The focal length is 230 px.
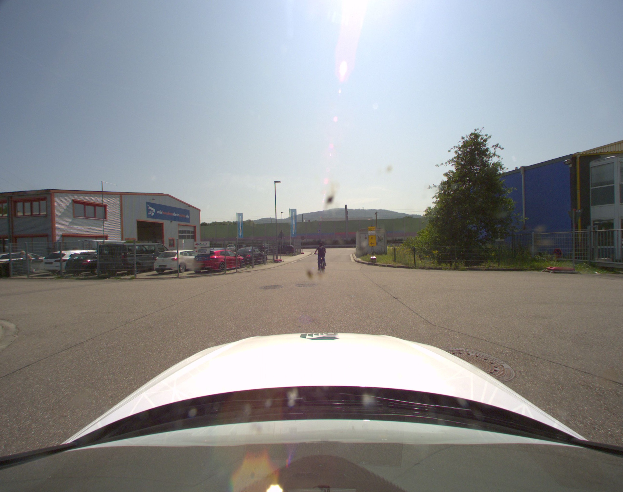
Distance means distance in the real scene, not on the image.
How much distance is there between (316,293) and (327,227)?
54.3m

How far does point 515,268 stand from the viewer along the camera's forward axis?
12.0 m

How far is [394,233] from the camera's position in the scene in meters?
58.4

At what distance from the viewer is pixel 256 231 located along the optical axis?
64228 millimetres

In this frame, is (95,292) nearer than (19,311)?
No

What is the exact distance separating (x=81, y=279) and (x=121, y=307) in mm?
10550

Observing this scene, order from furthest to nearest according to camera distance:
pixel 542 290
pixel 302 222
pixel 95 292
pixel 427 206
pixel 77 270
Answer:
pixel 302 222 → pixel 427 206 → pixel 77 270 → pixel 95 292 → pixel 542 290

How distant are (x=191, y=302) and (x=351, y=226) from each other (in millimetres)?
55518

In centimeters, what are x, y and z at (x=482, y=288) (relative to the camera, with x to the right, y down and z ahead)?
(547, 143, 764)

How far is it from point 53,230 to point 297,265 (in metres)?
22.1

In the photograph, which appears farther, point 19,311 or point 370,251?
point 370,251

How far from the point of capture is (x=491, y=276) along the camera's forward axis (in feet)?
33.4

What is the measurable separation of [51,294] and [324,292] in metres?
10.1

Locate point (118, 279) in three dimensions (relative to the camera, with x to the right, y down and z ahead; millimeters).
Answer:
(-10915, 1888, 12875)

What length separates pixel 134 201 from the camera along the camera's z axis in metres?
28.3

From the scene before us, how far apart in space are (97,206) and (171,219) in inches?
391

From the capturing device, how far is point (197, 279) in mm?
10939

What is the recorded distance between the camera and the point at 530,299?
6081mm

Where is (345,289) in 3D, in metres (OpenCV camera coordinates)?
(1.00, 1.46, 7.74)

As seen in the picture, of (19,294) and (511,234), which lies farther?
(511,234)

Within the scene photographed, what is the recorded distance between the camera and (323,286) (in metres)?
8.34

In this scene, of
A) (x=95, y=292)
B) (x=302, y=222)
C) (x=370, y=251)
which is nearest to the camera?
(x=95, y=292)

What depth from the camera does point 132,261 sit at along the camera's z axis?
1463cm
